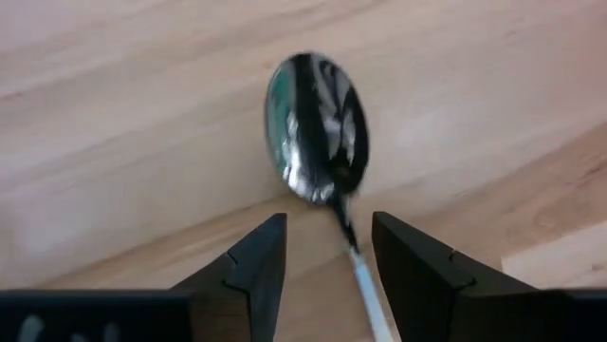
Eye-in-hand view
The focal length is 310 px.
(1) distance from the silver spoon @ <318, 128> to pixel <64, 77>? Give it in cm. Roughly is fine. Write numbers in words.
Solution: nine centimetres
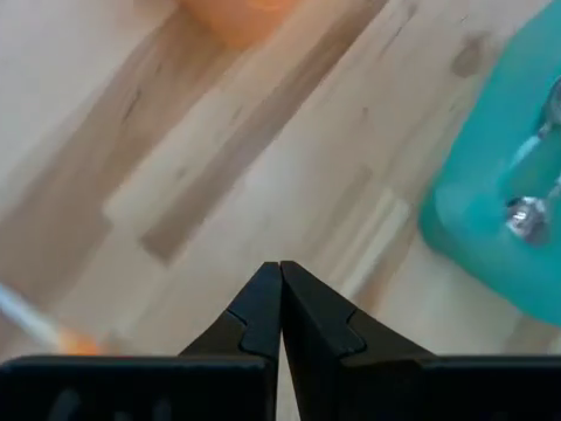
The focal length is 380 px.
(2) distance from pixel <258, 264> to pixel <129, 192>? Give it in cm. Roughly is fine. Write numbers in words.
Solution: eight centimetres
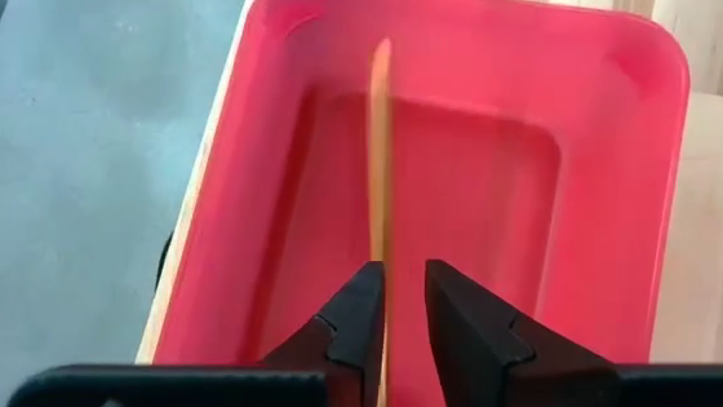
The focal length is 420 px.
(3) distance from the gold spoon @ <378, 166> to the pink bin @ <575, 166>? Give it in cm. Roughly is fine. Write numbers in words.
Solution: eight centimetres
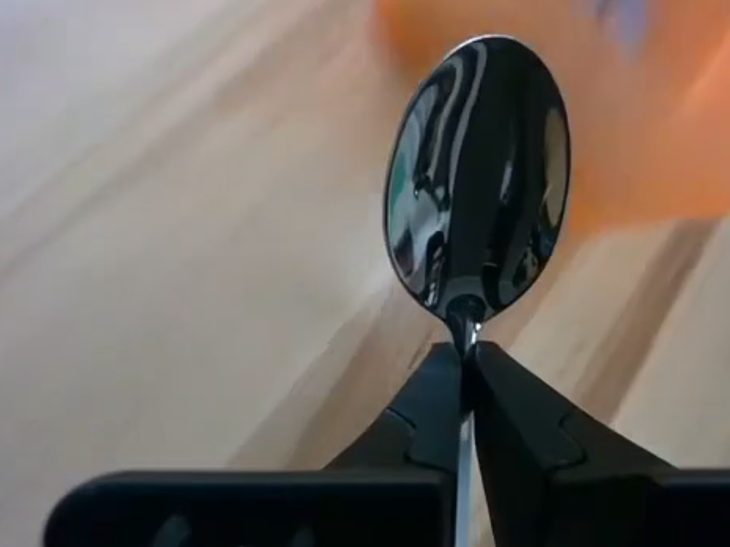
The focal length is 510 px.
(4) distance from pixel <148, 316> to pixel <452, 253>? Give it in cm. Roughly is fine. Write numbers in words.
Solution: eight centimetres
